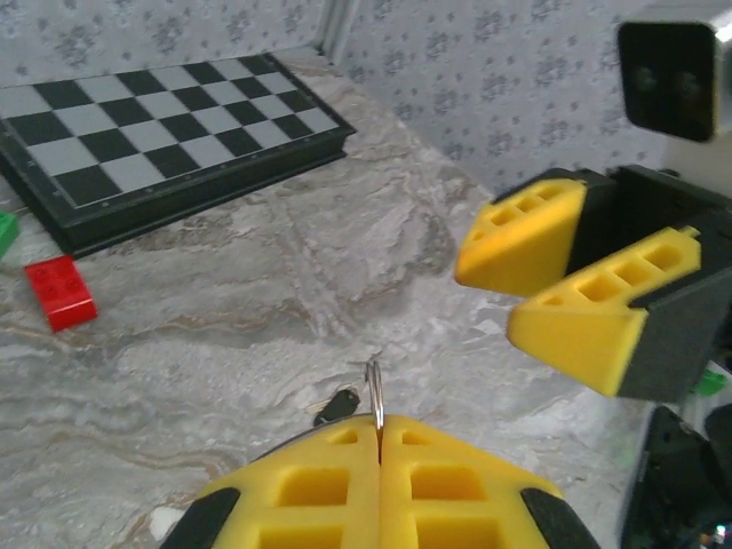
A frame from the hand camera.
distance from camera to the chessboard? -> About 41.1 cm from the camera.
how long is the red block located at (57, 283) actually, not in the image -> That's around 5.6 cm.
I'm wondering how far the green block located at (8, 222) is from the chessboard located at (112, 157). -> Straight line: 10.0 cm.
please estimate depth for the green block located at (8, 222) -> 35.9 cm from the camera.
